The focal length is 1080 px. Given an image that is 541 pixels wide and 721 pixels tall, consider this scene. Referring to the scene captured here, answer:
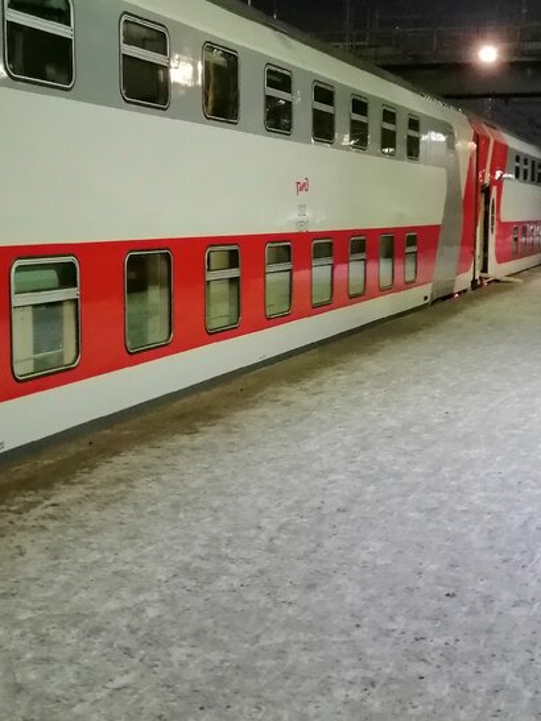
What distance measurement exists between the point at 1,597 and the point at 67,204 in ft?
9.39

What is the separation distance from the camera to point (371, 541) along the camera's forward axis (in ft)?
19.3

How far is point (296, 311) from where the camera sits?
38.4 feet

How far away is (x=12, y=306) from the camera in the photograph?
6.47 m

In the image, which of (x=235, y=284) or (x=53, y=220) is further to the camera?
(x=235, y=284)

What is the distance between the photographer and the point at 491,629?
4697 millimetres

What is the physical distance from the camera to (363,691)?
411 centimetres

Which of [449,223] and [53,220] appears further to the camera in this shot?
[449,223]

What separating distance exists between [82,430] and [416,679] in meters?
4.74

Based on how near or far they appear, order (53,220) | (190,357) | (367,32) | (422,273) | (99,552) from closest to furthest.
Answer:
(99,552), (53,220), (190,357), (422,273), (367,32)

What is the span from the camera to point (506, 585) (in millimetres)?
5223

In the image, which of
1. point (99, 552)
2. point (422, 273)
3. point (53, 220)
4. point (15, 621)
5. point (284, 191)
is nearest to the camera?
point (15, 621)

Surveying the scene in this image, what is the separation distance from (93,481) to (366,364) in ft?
18.2

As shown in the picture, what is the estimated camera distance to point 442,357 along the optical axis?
496 inches

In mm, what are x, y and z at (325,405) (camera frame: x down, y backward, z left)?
(399, -9641, -491)

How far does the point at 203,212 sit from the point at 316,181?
3.00 m

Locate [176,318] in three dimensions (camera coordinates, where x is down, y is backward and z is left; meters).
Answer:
(-0.34, -8.65, 0.75)

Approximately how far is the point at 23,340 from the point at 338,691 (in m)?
3.38

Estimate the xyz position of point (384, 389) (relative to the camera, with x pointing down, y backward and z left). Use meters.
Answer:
(0.28, -10.45, -1.11)

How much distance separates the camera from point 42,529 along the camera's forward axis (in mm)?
6050

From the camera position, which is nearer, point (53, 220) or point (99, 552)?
point (99, 552)

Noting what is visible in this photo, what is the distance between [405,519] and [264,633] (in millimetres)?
1841

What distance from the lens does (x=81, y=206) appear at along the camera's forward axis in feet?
23.5
